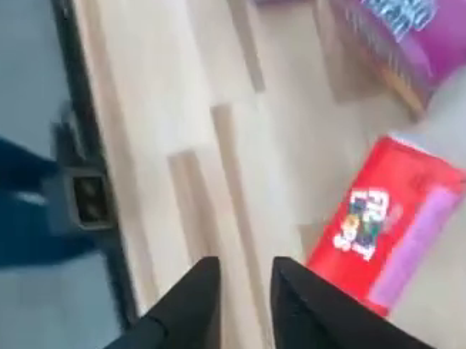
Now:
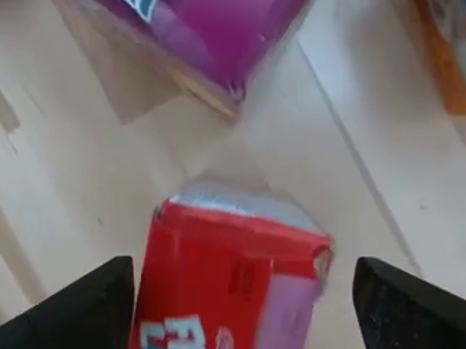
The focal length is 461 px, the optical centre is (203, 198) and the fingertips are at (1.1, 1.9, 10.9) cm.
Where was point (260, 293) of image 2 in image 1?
[425, 192]
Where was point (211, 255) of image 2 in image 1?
[404, 165]
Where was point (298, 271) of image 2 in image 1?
[449, 187]
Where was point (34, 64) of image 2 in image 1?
[288, 53]
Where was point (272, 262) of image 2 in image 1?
[436, 178]
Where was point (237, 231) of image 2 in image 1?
[420, 158]
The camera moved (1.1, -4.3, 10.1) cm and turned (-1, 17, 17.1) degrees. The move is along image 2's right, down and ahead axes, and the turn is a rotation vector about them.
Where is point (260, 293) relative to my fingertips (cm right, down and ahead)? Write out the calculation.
In image 1: (425, 192)
Lens distortion: small
With the camera's turn undone = (425, 192) rotated by (1, -17, -17.1) degrees = (264, 145)
Parallax in y = 145 - 293 = -148 px
Pixels from centre = 145 - 198 = -53 px
Depth = (focal length × move down - pixels from centre × move ahead) / parallax = (461 × (-4.3) - (-53) × 10.1) / (-148) = (-1982.3 - (-535.3)) / (-148) = -1447 / (-148) = 9.8 cm
Right of the camera = (x - centre x) × depth / focal length = (260 - 203) × 9.8 / 461 = 1.2 cm
Down from the camera = (y - centre y) × depth / focal length = (293 - 198) × 9.8 / 461 = 2.0 cm
From the fingertips = (right, down, depth) - fingertips = (1.2, 2.0, 9.8) - (1.1, 1.9, 10.9) = (0.1, 0.1, -1.1) cm
Between the fingers? yes
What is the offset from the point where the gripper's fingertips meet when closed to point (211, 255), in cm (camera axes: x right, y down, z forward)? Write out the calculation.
In image 1: (404, 165)
Lens distortion: small
With the camera's turn undone = (404, 165) rotated by (1, -17, -17.1) degrees = (240, 126)
Parallax in y = 126 - 255 = -129 px
Pixels from centre = 126 - 198 = -72 px
Depth = (focal length × move down - pixels from centre × move ahead) / parallax = (461 × (-4.3) - (-72) × 10.1) / (-129) = (-1982.3 - (-727.2)) / (-129) = -1255.1 / (-129) = 9.7 cm
Right of the camera = (x - centre x) × depth / focal length = (211 - 203) × 9.7 / 461 = 0.2 cm
Down from the camera = (y - centre y) × depth / focal length = (255 - 198) × 9.7 / 461 = 1.2 cm
From the fingertips = (right, down, depth) - fingertips = (0.2, 1.2, 9.7) - (1.1, 1.9, 10.9) = (-0.9, -0.7, -1.2) cm
Between the fingers? maybe
